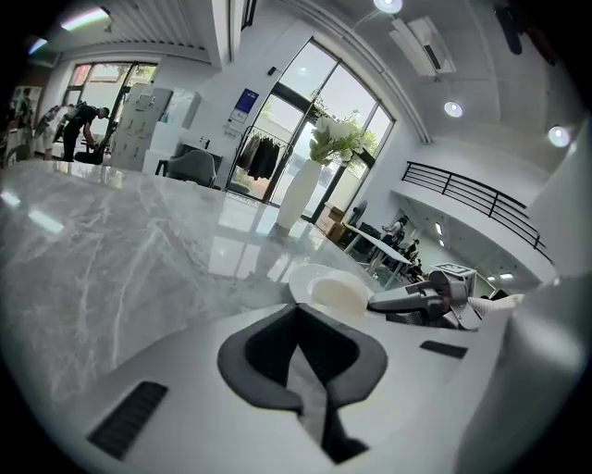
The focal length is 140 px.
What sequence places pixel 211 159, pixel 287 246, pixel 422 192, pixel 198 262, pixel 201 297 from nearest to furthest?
pixel 201 297, pixel 198 262, pixel 287 246, pixel 211 159, pixel 422 192

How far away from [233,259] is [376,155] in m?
5.102

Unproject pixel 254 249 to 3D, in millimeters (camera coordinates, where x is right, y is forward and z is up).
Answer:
(-78, 257, -24)

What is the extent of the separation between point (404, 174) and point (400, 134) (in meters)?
1.384

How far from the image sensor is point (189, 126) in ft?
5.941

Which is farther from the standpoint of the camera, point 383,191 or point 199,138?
point 383,191

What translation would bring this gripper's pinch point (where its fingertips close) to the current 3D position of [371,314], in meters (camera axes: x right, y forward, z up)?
(0.100, 0.062, -0.058)

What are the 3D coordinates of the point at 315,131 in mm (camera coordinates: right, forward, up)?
(52, 324, 283)

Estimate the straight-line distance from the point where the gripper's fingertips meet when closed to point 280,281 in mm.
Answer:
108

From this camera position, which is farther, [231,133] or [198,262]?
[231,133]

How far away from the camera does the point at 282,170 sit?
3184 millimetres

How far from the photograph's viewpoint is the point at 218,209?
325mm

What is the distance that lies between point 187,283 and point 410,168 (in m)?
6.068

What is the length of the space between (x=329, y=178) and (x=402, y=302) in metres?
4.120

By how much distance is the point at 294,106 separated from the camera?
2501mm

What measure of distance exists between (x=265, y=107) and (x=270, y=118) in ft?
0.821

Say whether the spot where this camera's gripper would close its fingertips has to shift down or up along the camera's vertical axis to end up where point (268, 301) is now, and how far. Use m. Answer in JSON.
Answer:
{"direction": "down", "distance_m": 0.029}

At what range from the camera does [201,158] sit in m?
1.090

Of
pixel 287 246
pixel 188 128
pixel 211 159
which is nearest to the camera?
pixel 287 246

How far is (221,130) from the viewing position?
2104mm

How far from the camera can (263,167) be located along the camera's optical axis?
246.2cm

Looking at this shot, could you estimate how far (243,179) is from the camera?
3014mm

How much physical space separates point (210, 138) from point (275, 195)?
194.7 cm

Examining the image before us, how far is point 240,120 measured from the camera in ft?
6.983

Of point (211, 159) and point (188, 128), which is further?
point (188, 128)

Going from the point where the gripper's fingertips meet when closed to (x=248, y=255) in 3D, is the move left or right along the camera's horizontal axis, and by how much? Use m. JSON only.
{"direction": "left", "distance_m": 0.089}

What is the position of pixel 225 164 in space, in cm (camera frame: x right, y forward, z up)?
(-142.4, 244.9, 145.3)
